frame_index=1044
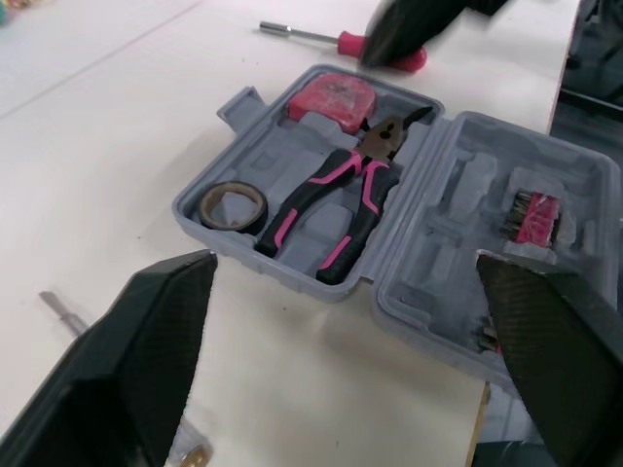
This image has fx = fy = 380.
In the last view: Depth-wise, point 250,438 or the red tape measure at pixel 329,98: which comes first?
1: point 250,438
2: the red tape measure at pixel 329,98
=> 1
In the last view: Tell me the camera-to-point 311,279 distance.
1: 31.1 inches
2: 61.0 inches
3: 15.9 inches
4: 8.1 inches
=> 4
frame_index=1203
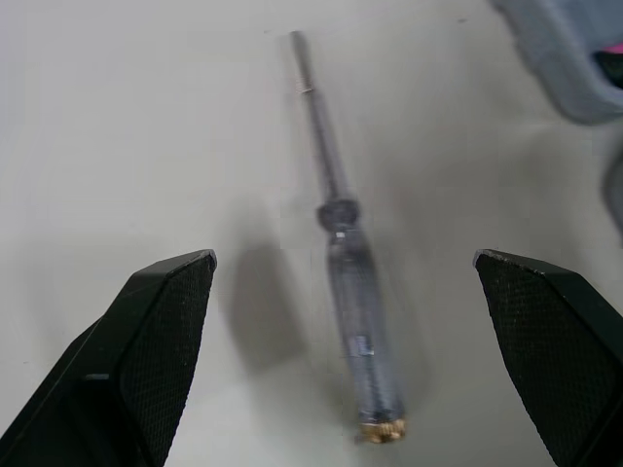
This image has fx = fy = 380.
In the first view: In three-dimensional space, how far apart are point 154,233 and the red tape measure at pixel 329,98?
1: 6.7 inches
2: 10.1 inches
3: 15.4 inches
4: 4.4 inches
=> 1
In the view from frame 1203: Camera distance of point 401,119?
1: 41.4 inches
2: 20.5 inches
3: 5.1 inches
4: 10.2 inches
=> 3
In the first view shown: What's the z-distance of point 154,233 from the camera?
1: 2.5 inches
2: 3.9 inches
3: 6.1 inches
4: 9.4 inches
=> 4
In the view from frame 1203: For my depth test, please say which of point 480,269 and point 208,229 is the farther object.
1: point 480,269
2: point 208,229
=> 2
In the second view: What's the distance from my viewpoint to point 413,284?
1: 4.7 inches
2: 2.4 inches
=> 1
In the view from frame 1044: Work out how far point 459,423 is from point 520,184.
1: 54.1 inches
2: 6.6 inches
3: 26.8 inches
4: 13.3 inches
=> 2
